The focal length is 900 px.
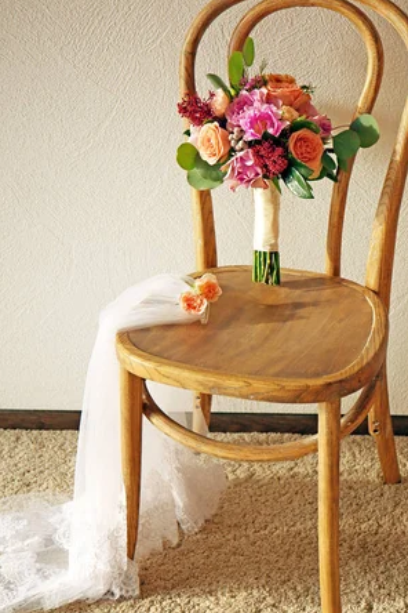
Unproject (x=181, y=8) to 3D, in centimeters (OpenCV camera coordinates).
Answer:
(-5, -59, 181)

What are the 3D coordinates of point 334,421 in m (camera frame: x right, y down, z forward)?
(0.20, 0.17, 1.35)

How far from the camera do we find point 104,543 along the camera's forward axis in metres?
1.58

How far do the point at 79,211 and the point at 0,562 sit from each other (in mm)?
759

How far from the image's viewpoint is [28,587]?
1563mm

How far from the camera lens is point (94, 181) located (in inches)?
76.4

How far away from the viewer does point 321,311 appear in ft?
5.15

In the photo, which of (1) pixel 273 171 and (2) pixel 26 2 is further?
(2) pixel 26 2

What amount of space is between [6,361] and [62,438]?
8.8 inches

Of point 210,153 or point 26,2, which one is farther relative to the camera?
point 26,2

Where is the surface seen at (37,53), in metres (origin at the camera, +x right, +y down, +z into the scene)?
(-0.34, -0.52, 1.86)

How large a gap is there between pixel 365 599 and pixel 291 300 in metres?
0.54

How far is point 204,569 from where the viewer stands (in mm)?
1639

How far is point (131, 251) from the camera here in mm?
1992

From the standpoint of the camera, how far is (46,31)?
1.84 meters

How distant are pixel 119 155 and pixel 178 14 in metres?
0.31

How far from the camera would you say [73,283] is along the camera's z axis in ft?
6.66

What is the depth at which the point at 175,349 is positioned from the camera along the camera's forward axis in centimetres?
144

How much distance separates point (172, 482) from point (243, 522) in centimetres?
16

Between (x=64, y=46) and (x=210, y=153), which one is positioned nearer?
(x=210, y=153)

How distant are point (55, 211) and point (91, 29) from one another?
15.4 inches
